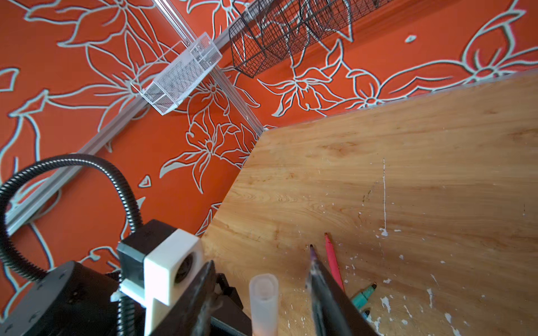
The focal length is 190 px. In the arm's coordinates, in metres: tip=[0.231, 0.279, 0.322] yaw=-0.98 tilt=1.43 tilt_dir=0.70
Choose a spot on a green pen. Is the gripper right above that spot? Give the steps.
Green pen: at (363, 294)
Going straight down, the gripper lands at: (276, 280)
Gap right in the image ≈ -0.015 m (measured in the arm's xy plane; from this camera angle, the point appears right of the landing spot)
Gap up in the image ≈ 0.076 m (measured in the arm's xy plane; from this camera angle, the point appears below the landing spot)
Image right, in the arm's axes = (cos(yaw), sin(yaw)) = (cos(-0.98), sin(-0.98)) = (0.557, -0.830)
Image up, in the arm's axes = (-sin(yaw), cos(yaw)) = (0.830, 0.557)
Move = gap right × image right + gap up × image up = -0.015 × (0.557, -0.830) + 0.076 × (0.830, 0.557) = (0.055, 0.055) m
Goal = tip + move = (0.231, 0.279) + (0.055, 0.055) = (0.286, 0.334) m
Length of the move = √(0.055² + 0.055²) = 0.078 m
Lined up (within 0.02 m)? 0.078 ≥ 0.02, so no
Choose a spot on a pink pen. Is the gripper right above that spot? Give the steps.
Pink pen: at (331, 261)
Going straight down, the gripper lands at: (276, 280)
Gap right in the image ≈ -0.051 m (measured in the arm's xy plane; from this camera angle, the point appears right of the landing spot)
Gap up in the image ≈ 0.136 m
Image right, in the arm's axes = (cos(yaw), sin(yaw)) = (cos(-0.98), sin(-0.98)) = (0.557, -0.830)
Image up, in the arm's axes = (-sin(yaw), cos(yaw)) = (0.830, 0.557)
Move = gap right × image right + gap up × image up = -0.051 × (0.557, -0.830) + 0.136 × (0.830, 0.557) = (0.084, 0.118) m
Goal = tip + move = (0.231, 0.279) + (0.084, 0.118) = (0.315, 0.397) m
Length of the move = √(0.084² + 0.118²) = 0.145 m
Lined up (within 0.02 m)? 0.145 ≥ 0.02, so no
